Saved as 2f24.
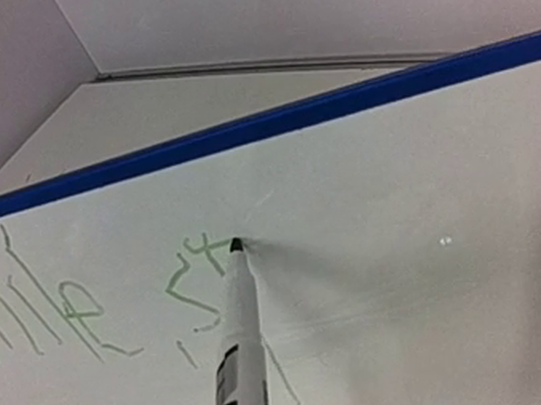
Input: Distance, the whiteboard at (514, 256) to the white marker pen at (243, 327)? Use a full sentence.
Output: In the real scene, the whiteboard at (514, 256) and the white marker pen at (243, 327) are separated by 72 mm, point to point.
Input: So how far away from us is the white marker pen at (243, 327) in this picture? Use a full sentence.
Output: The z-distance from the camera to the white marker pen at (243, 327) is 114 mm.
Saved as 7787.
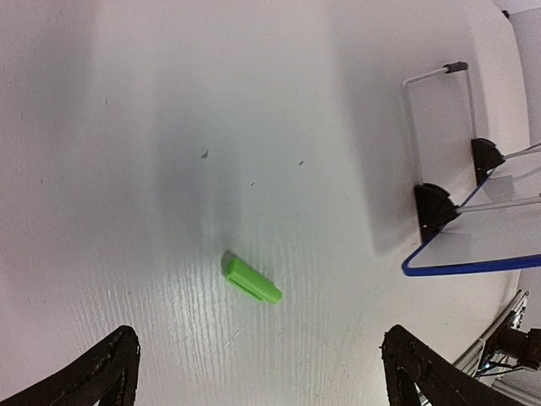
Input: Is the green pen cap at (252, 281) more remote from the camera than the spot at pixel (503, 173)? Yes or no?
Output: No.
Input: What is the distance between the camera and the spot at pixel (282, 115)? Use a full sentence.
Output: From the lens, the spot at pixel (282, 115) is about 181 mm away.
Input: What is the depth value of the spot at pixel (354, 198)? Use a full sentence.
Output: The camera depth at the spot at pixel (354, 198) is 213 mm.
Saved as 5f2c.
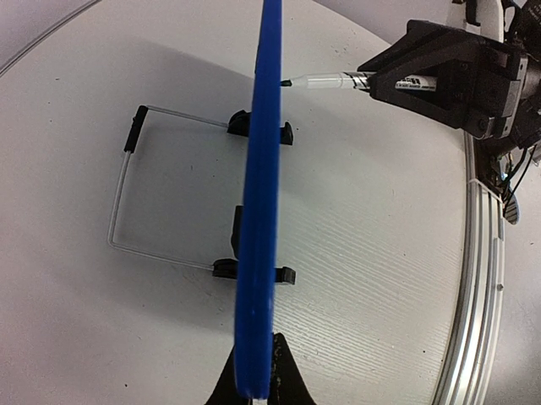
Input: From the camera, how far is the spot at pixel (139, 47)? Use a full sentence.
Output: From the lens, the spot at pixel (139, 47) is about 338 mm away.
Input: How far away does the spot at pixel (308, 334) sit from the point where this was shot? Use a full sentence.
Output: In this image, the depth of the spot at pixel (308, 334) is roughly 249 mm.
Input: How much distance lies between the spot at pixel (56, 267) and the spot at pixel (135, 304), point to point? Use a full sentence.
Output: In the real scene, the spot at pixel (56, 267) and the spot at pixel (135, 304) are separated by 83 mm, point to point.
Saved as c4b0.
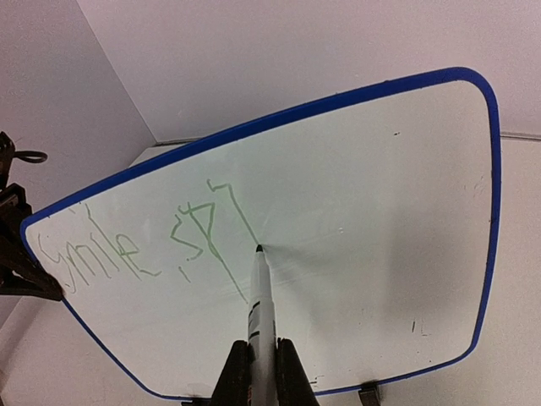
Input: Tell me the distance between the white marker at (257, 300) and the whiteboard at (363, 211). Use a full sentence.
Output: The estimated distance from the whiteboard at (363, 211) to the white marker at (257, 300) is 61 mm.
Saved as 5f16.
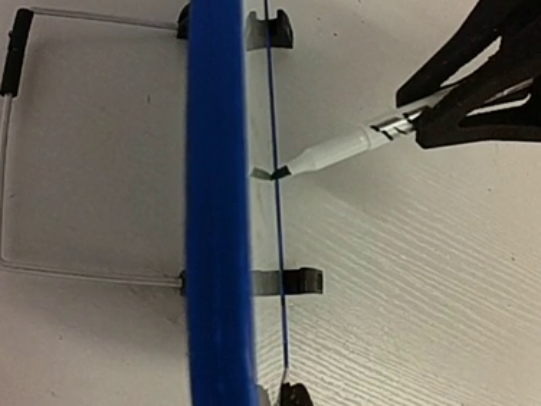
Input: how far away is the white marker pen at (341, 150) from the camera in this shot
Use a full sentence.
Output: The camera's distance to the white marker pen at (341, 150) comes out to 162 mm.
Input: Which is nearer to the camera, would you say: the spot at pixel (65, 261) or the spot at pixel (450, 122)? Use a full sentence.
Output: Of the spot at pixel (65, 261) and the spot at pixel (450, 122), the camera is closer to the spot at pixel (450, 122).
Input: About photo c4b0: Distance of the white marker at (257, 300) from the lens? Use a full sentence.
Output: The z-distance from the camera to the white marker at (257, 300) is 108 mm.
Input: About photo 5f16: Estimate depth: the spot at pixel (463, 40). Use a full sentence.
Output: The distance from the camera to the spot at pixel (463, 40) is 162 mm.
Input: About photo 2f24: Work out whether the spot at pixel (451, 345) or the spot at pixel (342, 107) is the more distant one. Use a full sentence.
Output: Between the spot at pixel (451, 345) and the spot at pixel (342, 107), the object deeper in the scene is the spot at pixel (451, 345).
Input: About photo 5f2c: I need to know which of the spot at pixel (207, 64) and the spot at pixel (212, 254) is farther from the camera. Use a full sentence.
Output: Comparing how far the spot at pixel (207, 64) and the spot at pixel (212, 254) are from the camera, the farther is the spot at pixel (207, 64).
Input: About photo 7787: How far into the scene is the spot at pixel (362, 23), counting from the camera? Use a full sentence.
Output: Seen from the camera, the spot at pixel (362, 23) lies at a depth of 208 mm.
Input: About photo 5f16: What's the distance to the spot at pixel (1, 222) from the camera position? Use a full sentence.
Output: The spot at pixel (1, 222) lies at roughly 236 mm from the camera.
